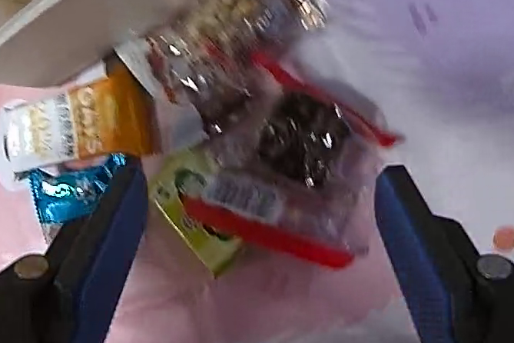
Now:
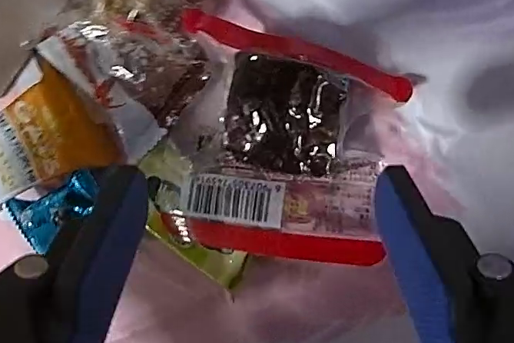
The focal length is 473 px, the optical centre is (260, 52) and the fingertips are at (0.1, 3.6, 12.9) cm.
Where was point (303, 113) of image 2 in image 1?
[319, 137]
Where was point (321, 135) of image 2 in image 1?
[326, 159]
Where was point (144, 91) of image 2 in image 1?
[204, 102]
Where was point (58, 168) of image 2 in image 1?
[100, 148]
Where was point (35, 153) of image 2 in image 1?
[82, 132]
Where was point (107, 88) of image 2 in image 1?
[177, 91]
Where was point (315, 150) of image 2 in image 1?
[320, 167]
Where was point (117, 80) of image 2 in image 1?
[185, 87]
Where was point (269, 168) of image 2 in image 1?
[283, 173]
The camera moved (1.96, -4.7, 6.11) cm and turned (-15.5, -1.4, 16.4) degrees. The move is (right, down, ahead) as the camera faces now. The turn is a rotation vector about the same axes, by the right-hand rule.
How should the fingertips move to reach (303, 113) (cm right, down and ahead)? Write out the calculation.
Same point in image 1: (319, 137)
Lens distortion: small
With the camera's turn undone = (319, 137) rotated by (15.5, 1.4, -16.4) degrees = (334, -12)
Parallax in y = -12 − 113 = -125 px
Pixels from centre = -12 − 52 = -64 px
Depth = (focal length × move down − pixels from centre × move ahead) ÷ parallax = (473 × (-4.7) − (-64) × 6.11) ÷ (-125) = (-2223.1 − (-391.04)) ÷ (-125) = -1832.06 ÷ (-125) = 14.7 cm
Right of the camera = (x − centre x) × depth ÷ focal length = (303 − 260) × 14.7 ÷ 473 = 1.3 cm
Down from the camera = (y − centre y) × depth ÷ focal length = (113 − 52) × 14.7 ÷ 473 = 1.9 cm
Offset = (right, down, depth) − fingertips = (1.3, 1.9, 14.7) − (0.1, 3.6, 12.9) = (1.2, -1.7, 1.8) cm
Between the fingers? no
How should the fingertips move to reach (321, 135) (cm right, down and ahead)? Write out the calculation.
Same point in image 1: (326, 159)
Lens distortion: small
With the camera's turn undone = (326, 159) rotated by (15.5, 1.4, -16.4) degrees = (346, 7)
Parallax in y = 7 − 135 = -128 px
Pixels from centre = 7 − 52 = -45 px
Depth = (focal length × move down − pixels from centre × move ahead) ÷ parallax = (473 × (-4.7) − (-45) × 6.11) ÷ (-128) = (-2223.1 − (-274.95)) ÷ (-128) = -1948.15 ÷ (-128) = 15.2 cm
Right of the camera = (x − centre x) × depth ÷ focal length = (321 − 260) × 15.2 ÷ 473 = 2.0 cm
Down from the camera = (y − centre y) × depth ÷ focal length = (135 − 52) × 15.2 ÷ 473 = 2.7 cm
Offset = (right, down, depth) − fingertips = (2.0, 2.7, 15.2) − (0.1, 3.6, 12.9) = (1.9, -0.9, 2.3) cm
Between the fingers? no
